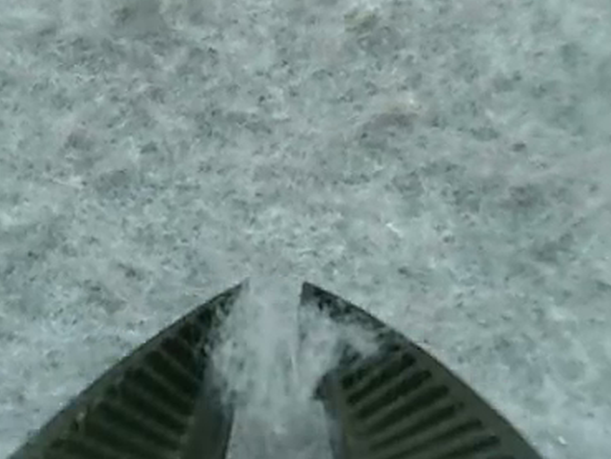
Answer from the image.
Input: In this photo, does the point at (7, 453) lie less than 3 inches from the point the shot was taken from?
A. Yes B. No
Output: B
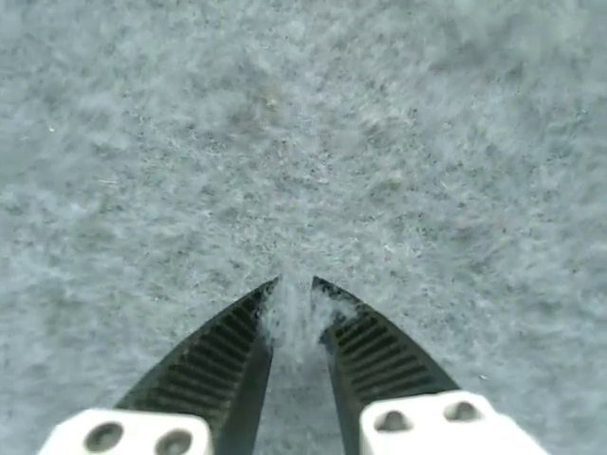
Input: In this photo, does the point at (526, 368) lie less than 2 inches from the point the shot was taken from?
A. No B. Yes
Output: A
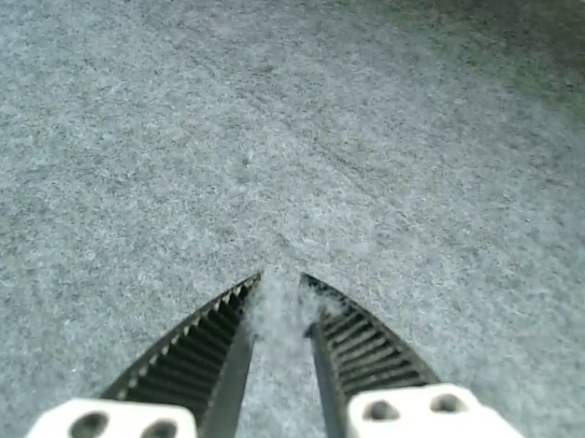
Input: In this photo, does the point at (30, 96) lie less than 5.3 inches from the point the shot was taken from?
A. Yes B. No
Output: B
